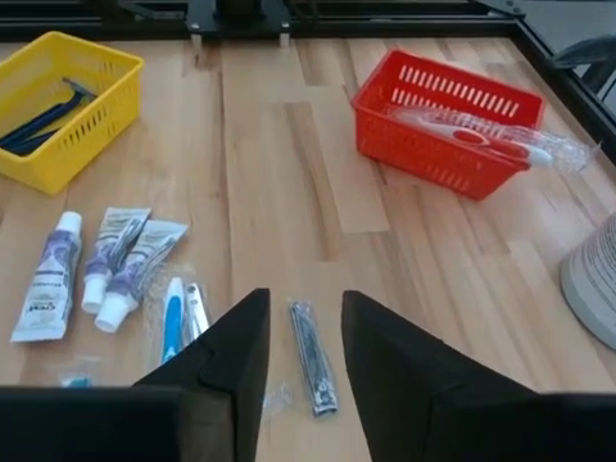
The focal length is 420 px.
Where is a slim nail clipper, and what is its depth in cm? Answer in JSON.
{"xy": [307, 356], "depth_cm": 28.0}
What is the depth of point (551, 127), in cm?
44.6
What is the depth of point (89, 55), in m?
0.399
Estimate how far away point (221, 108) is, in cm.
43.6
